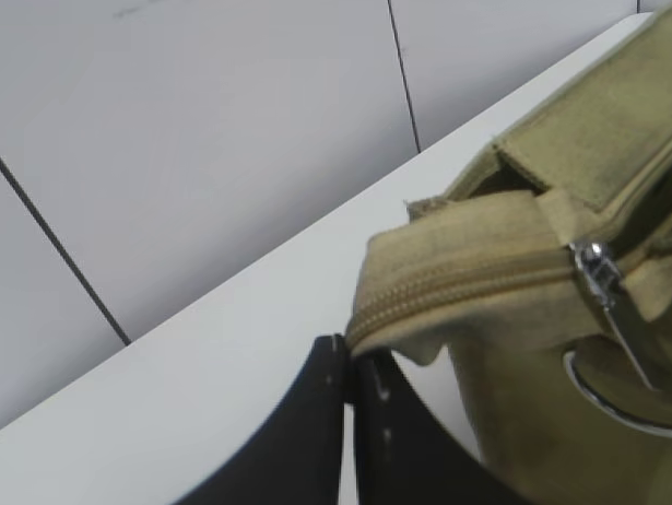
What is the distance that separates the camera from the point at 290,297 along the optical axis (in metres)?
0.43

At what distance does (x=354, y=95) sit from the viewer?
20.76 inches

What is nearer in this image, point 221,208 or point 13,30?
point 13,30

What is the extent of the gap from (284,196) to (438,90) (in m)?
0.22

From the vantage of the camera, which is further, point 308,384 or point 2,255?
point 2,255

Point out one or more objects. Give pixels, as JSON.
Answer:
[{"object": "zipper", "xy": [470, 284]}]

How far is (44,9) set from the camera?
347 mm

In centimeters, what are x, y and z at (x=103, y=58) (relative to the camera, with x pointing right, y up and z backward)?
(-16.4, 13.7, -38.0)

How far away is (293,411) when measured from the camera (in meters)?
0.09

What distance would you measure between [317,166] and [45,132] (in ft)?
0.80

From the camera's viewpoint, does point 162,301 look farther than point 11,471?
Yes

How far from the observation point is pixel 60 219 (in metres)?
0.41

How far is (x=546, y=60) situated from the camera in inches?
26.84

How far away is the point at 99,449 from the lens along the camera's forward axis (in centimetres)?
35.1

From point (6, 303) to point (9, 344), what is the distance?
0.117ft

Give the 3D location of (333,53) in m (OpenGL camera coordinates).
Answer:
(-0.002, 0.185, -0.493)

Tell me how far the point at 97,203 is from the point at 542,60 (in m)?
0.56

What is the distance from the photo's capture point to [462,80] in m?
0.61
